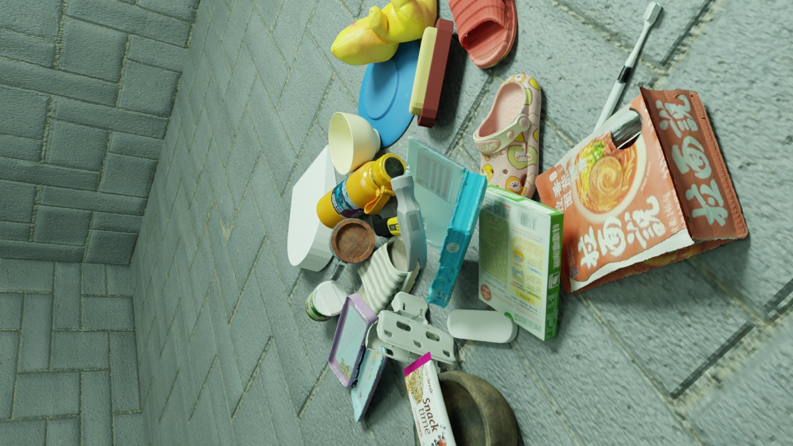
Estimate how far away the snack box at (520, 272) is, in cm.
72.4
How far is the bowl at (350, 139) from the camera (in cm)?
108.7
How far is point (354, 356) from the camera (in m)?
0.997
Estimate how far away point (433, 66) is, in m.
0.911
